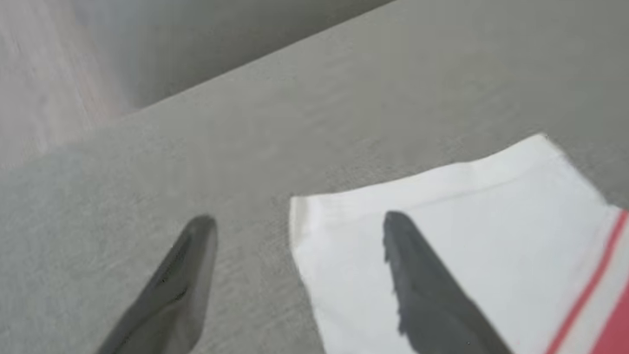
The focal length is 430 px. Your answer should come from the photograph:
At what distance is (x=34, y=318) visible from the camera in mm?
168

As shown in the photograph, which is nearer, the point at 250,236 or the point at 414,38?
the point at 250,236

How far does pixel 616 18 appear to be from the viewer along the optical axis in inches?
10.53

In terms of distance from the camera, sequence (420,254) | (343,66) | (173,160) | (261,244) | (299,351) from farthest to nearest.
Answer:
(343,66)
(173,160)
(261,244)
(299,351)
(420,254)

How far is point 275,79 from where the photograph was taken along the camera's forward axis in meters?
0.25

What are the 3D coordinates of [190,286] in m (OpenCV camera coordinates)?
(-0.024, 0.021, 0.080)

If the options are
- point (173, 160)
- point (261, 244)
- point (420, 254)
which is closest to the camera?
point (420, 254)

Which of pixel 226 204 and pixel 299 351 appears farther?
pixel 226 204

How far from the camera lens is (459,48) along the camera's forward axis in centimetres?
25.4

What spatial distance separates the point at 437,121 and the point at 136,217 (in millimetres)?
157

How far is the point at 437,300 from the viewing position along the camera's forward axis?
77 mm

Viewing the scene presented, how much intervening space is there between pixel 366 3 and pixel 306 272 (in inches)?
13.36

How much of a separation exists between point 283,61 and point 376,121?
0.07 meters

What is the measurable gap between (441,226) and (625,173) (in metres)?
0.10

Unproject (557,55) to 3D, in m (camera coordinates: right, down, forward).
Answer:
(0.140, -0.070, 0.248)

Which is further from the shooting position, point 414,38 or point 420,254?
point 414,38

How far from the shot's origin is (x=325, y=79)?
0.24 metres

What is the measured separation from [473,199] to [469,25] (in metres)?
0.13

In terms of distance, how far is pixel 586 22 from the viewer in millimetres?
265

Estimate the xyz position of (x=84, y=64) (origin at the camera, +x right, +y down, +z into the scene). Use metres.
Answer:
(-0.398, -0.195, 0.716)

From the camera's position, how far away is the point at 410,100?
231 millimetres

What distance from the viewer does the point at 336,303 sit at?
0.561 ft

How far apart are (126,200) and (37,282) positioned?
51 millimetres
